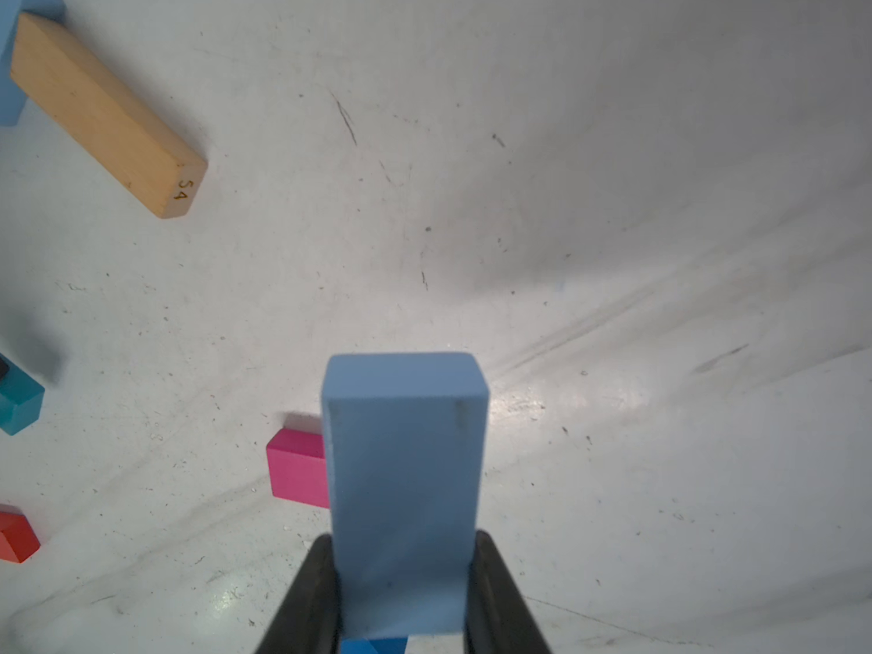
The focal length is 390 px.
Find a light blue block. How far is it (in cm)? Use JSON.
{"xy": [403, 402], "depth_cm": 6.8}
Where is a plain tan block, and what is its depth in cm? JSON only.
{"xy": [58, 73], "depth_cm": 13.8}
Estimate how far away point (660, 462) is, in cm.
14.9
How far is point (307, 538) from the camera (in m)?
0.215
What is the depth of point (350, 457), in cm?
7.1
